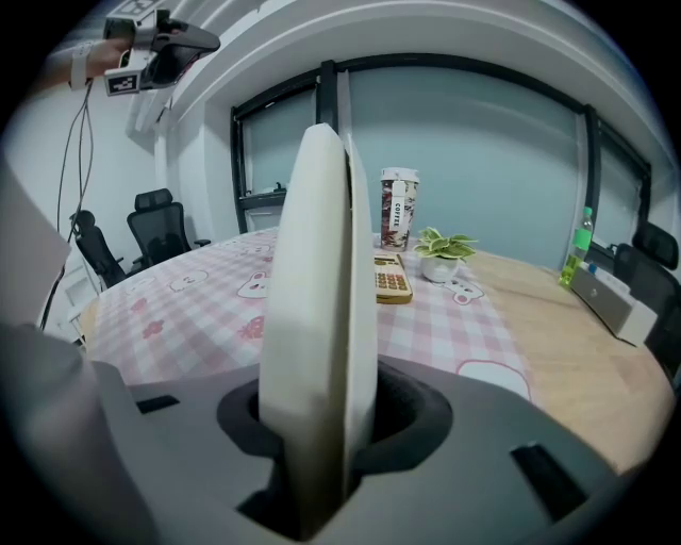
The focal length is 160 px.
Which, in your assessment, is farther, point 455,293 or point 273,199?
point 273,199

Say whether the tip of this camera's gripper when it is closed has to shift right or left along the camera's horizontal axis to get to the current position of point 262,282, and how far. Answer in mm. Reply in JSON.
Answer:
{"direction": "left", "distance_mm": 108}

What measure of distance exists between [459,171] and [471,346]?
0.965 meters

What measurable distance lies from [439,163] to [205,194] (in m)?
1.636

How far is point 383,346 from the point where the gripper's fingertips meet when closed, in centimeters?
5.6

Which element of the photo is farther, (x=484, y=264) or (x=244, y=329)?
(x=484, y=264)

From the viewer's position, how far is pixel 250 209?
128.5 cm

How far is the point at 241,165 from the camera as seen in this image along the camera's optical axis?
1115mm

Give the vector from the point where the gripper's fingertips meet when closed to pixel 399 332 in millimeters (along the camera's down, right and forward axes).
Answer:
(5, 69, 41)

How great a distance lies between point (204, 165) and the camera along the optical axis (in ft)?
2.937

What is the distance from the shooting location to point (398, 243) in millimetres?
359

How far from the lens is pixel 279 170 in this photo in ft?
3.503

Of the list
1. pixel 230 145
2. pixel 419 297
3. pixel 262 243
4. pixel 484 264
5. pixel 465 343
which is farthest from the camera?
pixel 230 145

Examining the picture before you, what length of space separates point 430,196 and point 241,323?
39.48 inches

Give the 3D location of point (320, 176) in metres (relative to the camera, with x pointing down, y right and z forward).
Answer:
(-0.054, -0.009, 0.081)

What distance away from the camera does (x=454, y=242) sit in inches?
8.01

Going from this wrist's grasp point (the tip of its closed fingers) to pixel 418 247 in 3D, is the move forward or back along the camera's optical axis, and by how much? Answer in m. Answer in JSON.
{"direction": "forward", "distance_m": 0.116}

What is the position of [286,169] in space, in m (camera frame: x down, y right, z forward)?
(-0.772, -0.370, 1.040)

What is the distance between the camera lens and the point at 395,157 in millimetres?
757

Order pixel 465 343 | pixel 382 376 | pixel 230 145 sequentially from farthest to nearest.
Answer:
pixel 230 145 → pixel 465 343 → pixel 382 376

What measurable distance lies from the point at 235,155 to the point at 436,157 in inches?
59.70

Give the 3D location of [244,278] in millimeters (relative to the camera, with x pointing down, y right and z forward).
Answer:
(8, -155, 248)

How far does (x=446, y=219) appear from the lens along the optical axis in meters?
0.781

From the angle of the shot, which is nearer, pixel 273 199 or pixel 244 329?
pixel 244 329

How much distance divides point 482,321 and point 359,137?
107.5cm

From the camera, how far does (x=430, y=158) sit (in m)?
0.683

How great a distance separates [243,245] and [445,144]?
106.5cm
